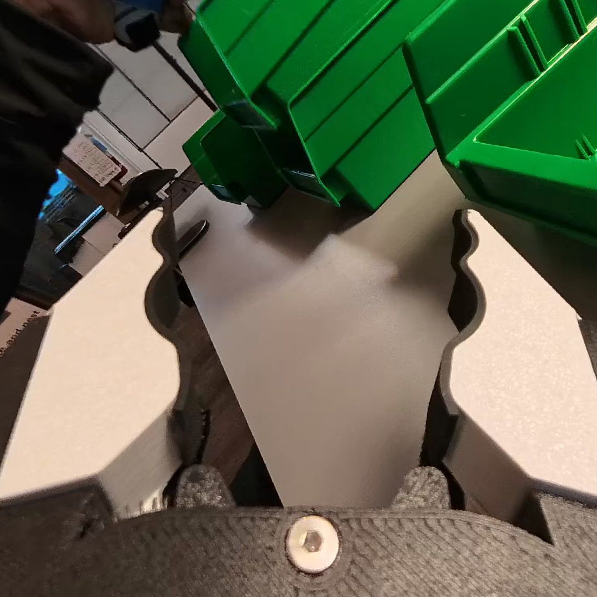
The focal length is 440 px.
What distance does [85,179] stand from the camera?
2585mm

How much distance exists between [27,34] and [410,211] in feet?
0.817

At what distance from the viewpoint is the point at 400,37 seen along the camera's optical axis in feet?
0.860

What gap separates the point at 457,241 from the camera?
0.399ft

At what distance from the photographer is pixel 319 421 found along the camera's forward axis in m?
0.219

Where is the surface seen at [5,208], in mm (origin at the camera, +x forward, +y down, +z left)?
(280, -61, 186)

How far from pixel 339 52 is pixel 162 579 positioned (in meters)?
0.273

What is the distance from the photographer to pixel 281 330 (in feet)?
0.967

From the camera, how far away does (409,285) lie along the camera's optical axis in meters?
0.235

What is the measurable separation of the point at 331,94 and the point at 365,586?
267 mm

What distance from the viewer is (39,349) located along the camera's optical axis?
0.083 m

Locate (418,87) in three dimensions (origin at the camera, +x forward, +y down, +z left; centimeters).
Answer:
(17.0, -9.0, -5.1)

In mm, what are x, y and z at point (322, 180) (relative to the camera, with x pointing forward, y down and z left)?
(293, -85, -17)

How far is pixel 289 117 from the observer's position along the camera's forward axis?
26.1cm

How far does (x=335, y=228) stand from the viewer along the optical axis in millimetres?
336

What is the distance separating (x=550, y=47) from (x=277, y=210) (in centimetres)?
30.7
